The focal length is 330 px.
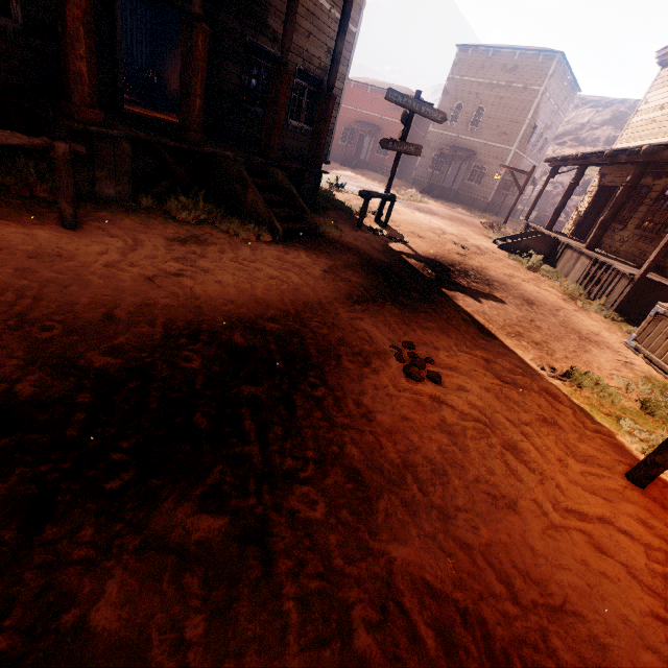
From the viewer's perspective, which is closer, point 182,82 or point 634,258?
point 182,82

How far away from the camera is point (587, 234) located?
15.0m

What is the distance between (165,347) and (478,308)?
4.82 metres

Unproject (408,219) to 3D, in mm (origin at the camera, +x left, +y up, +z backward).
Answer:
(-2805, 4296, -12555)

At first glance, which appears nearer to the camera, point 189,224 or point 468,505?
point 468,505

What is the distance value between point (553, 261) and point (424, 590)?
42.6 feet

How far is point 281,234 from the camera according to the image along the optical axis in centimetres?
594

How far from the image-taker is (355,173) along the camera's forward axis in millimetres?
27000

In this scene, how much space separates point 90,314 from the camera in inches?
106

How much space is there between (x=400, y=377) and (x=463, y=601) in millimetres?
1764

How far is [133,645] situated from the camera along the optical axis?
1187 millimetres

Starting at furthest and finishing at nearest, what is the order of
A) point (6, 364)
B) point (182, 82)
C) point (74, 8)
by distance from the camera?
point (182, 82)
point (74, 8)
point (6, 364)

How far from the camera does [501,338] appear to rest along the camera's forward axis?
4711mm

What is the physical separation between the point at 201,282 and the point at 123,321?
3.64 feet

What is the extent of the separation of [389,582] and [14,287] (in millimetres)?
3473

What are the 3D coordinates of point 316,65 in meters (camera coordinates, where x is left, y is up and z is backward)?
(0.55, 8.54, -10.61)

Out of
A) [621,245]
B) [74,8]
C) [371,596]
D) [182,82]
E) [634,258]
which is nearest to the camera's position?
[371,596]

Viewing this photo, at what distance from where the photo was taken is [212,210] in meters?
5.71

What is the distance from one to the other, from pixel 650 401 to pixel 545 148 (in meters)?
35.7

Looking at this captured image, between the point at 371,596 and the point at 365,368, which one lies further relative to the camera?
the point at 365,368

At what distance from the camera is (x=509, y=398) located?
3377 millimetres

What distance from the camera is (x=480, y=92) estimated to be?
89.2ft

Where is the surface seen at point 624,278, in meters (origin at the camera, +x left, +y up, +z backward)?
(-6.90, 1.33, -7.93)
